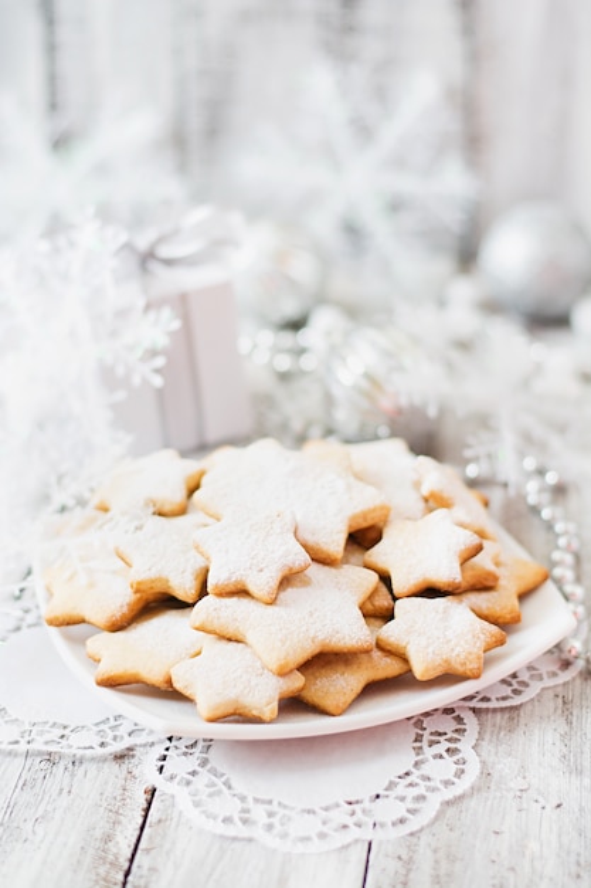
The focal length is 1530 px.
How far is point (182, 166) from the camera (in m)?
1.10
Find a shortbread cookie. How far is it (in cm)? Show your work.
Location: (294, 494)
Edges: (209, 470), (384, 521)
Span in pixels = √((384 - 209)² + (521 - 470)²) = 182 px
True span ≈ 8.1 cm
Depth = focal length × true span / span in pixels = 1530 × 8.1 / 182 = 68.1 cm
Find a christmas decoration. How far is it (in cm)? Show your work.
Location: (363, 180)
Edges: (289, 118), (454, 260)
Span in pixels = √((454 - 289)² + (260 - 118)²) = 218 px
True span ≈ 15.3 cm
Depth = focal length × true span / span in pixels = 1530 × 15.3 / 218 = 107.4 cm
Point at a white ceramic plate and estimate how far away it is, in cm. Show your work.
Location: (360, 712)
Edges: (92, 691), (573, 627)
Span in pixels = √((573 - 92)² + (691 - 627)²) = 485 px
True span ≈ 19.6 cm
Depth = focal length × true span / span in pixels = 1530 × 19.6 / 485 = 61.8 cm
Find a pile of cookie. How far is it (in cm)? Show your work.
Location: (285, 575)
Edges: (43, 579), (544, 570)
Span in pixels = √((544 - 43)² + (579 - 570)²) = 501 px
True span ≈ 21.1 cm
Depth = focal length × true span / span in pixels = 1530 × 21.1 / 501 = 64.4 cm
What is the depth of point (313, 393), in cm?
89.6
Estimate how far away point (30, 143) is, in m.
0.98
